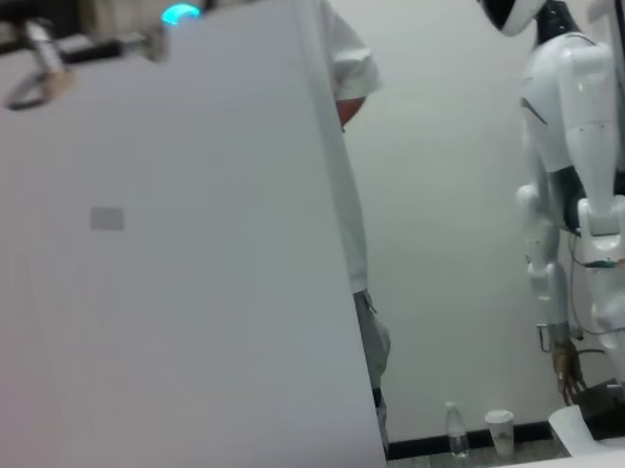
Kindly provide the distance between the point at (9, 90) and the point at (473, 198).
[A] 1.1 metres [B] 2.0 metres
[B]
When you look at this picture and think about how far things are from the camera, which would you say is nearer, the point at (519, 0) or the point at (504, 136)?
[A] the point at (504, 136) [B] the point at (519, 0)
[B]
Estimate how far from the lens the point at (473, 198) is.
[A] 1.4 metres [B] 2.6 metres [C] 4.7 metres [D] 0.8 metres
[B]
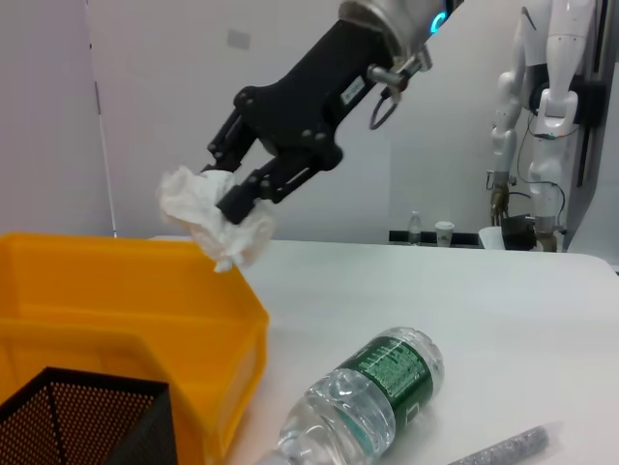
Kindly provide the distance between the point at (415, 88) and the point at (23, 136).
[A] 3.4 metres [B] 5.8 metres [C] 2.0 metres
[C]
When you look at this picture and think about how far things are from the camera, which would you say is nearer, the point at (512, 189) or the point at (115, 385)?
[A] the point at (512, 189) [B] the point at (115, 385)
[B]
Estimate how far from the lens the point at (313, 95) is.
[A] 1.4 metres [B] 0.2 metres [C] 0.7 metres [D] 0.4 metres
[D]
